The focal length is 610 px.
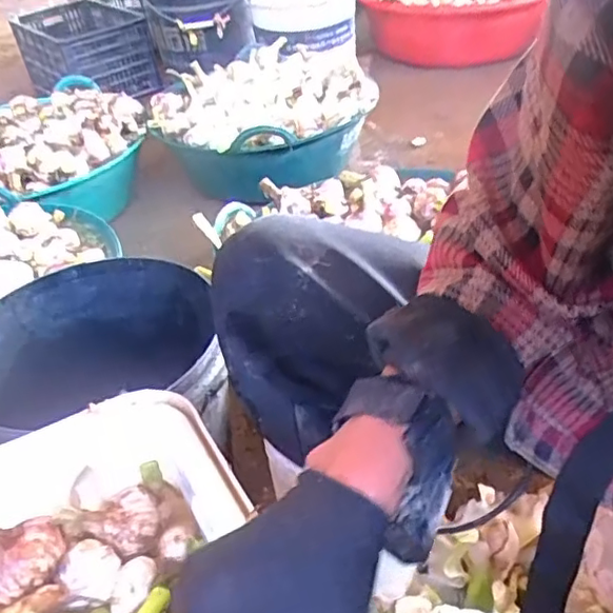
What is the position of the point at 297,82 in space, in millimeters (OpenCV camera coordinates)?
(-22, -538, 1475)

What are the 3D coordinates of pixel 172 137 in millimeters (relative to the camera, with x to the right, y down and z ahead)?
(-285, -359, 1305)

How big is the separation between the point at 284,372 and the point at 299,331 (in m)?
0.034

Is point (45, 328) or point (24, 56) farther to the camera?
point (24, 56)

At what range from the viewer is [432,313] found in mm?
335

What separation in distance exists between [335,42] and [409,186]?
83.1 cm

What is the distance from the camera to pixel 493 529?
68.6 centimetres

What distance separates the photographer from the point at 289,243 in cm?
45.0

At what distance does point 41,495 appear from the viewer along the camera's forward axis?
1.556 feet

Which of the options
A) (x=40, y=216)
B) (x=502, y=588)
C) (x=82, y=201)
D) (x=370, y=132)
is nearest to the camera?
(x=502, y=588)

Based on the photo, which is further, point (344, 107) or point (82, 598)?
point (344, 107)

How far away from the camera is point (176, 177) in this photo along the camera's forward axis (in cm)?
138.7

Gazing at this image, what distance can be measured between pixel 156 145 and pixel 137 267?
2.162ft

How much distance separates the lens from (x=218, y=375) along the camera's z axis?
626 millimetres

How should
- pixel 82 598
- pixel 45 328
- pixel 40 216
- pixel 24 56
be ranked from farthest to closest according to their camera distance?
pixel 24 56, pixel 40 216, pixel 45 328, pixel 82 598

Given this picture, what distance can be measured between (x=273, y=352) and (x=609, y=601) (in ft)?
1.376

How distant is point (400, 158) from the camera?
5.111ft

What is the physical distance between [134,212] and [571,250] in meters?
1.174

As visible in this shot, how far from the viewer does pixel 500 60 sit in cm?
194.3

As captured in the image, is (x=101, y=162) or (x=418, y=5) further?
(x=418, y=5)

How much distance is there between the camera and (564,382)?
1.381 feet

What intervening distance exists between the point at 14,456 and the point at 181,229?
3.200ft

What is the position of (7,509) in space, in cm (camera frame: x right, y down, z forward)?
(-22.8, 15.5, 46.8)
